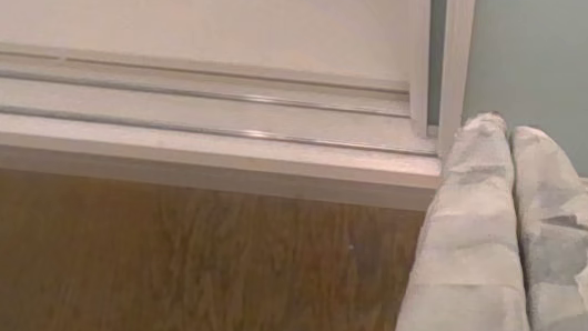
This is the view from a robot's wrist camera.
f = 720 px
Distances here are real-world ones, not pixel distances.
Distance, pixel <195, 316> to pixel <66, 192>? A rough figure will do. 21 centimetres
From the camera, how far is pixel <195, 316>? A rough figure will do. 76 centimetres
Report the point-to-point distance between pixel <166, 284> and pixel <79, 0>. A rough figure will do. 33 centimetres
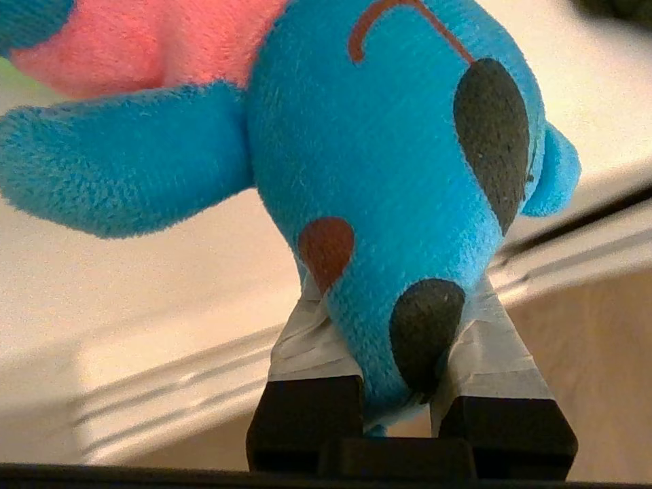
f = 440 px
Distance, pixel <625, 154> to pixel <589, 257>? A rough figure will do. 39 centimetres
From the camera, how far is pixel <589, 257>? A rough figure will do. 71 centimetres
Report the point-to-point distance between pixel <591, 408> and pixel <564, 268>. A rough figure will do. 34 centimetres
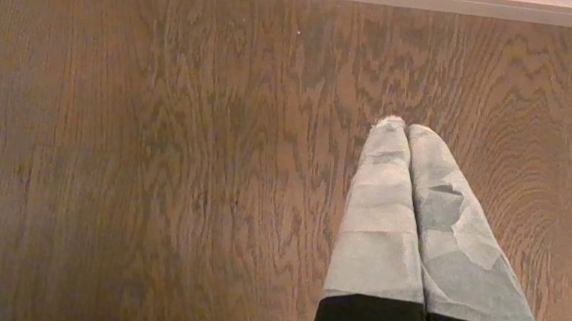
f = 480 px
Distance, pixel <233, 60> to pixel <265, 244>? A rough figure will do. 24 centimetres
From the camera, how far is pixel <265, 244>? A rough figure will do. 63 centimetres
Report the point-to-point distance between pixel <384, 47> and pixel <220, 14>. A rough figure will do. 22 centimetres
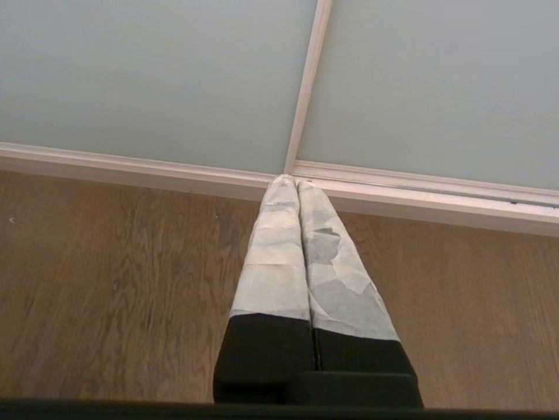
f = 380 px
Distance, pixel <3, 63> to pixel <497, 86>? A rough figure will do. 69 centimetres
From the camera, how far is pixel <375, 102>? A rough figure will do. 54 centimetres
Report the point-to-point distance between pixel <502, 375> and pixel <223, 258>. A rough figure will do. 58 centimetres
